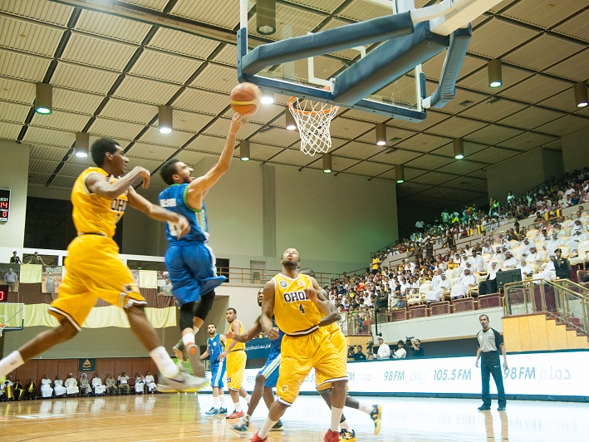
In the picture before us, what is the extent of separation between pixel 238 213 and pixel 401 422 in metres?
21.1

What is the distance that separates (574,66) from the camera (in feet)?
68.3

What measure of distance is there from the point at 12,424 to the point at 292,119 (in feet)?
42.0

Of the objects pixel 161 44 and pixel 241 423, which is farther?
pixel 161 44

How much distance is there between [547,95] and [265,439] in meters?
20.9

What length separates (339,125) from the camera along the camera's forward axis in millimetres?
25200

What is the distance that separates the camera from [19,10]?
1661 cm

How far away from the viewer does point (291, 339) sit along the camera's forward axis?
690 centimetres

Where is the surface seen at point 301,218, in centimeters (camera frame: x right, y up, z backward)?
(36, 11, -3200)

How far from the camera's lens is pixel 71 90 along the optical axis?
70.1 ft

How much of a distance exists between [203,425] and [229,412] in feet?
10.9

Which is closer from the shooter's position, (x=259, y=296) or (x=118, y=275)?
(x=118, y=275)

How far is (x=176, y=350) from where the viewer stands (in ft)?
17.4

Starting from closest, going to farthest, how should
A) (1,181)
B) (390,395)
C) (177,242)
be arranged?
(177,242), (390,395), (1,181)

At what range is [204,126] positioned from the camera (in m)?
25.1

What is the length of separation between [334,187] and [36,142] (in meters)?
15.4

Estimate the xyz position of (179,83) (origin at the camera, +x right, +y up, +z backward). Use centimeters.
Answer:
(-410, 492, -2117)

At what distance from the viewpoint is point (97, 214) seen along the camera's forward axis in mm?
4740

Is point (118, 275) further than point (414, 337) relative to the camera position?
No

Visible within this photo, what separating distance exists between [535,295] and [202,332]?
786 inches

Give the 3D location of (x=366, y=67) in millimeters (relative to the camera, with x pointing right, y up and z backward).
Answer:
(932, 1976, -7576)

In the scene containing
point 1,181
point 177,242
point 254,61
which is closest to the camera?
point 177,242

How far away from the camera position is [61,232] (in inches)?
1260
